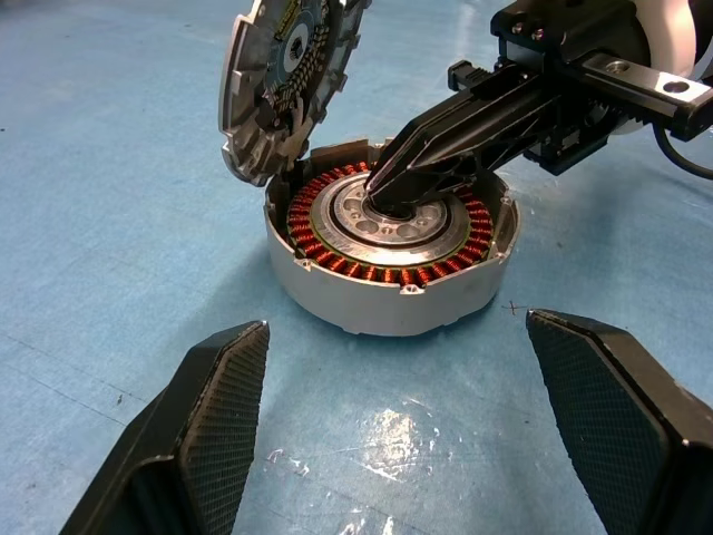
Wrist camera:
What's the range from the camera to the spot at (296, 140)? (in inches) Roughly 6.2 inches from the viewpoint.
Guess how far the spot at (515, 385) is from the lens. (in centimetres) Looks like 14.3 centimetres.
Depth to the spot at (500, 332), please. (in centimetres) The spot at (500, 332) sits about 15.8 centimetres away.
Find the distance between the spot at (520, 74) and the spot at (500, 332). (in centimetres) Roughly 9.2 centimetres in a straight line.
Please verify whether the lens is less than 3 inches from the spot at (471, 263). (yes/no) no
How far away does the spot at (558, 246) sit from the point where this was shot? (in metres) I'd say 0.190 metres.
